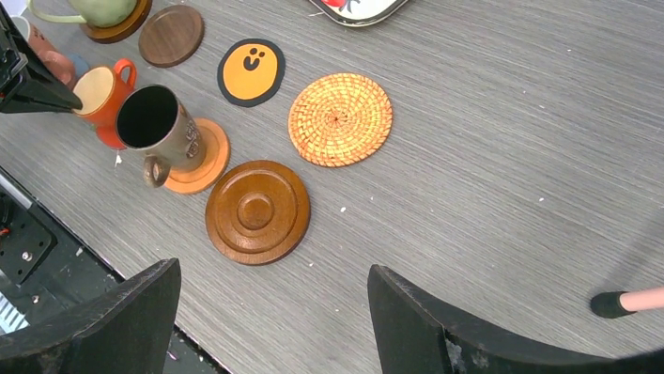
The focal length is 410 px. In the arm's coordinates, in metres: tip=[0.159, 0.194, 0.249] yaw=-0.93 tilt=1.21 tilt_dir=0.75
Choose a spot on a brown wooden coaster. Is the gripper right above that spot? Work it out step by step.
Brown wooden coaster: at (257, 204)
Spot straight below the gripper: (347, 323)
Offset right in the image ≈ -0.084 m
Offset up in the image ≈ 0.119 m
Image right, in the arm's axes = (cos(yaw), sin(yaw)) = (cos(-0.93), sin(-0.93)) = (0.598, -0.802)
Image up, in the arm's axes = (-sin(yaw), cos(yaw)) = (0.802, 0.598)
Move = offset right × image right + offset up × image up = -0.084 × (0.598, -0.802) + 0.119 × (0.802, 0.598) = (0.045, 0.139) m
Target = tip + move = (0.159, 0.194) + (0.045, 0.139) = (0.204, 0.333) m
Distance to move = √(0.045² + 0.139²) = 0.146 m
Lined up (within 0.02 m)? 0.146 ≥ 0.02, so no
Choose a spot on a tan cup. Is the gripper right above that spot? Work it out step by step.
Tan cup: at (155, 126)
Spot straight below the gripper: (347, 323)
Offset right in the image ≈ -0.177 m
Offset up in the image ≈ 0.193 m
Image right, in the arm's axes = (cos(yaw), sin(yaw)) = (cos(-0.93), sin(-0.93)) = (0.598, -0.802)
Image up, in the arm's axes = (-sin(yaw), cos(yaw)) = (0.802, 0.598)
Move = offset right × image right + offset up × image up = -0.177 × (0.598, -0.802) + 0.193 × (0.802, 0.598) = (0.049, 0.257) m
Target = tip + move = (0.159, 0.194) + (0.049, 0.257) = (0.208, 0.451) m
Distance to move = √(0.049² + 0.257²) = 0.262 m
Lined up (within 0.02 m)? 0.262 ≥ 0.02, so no
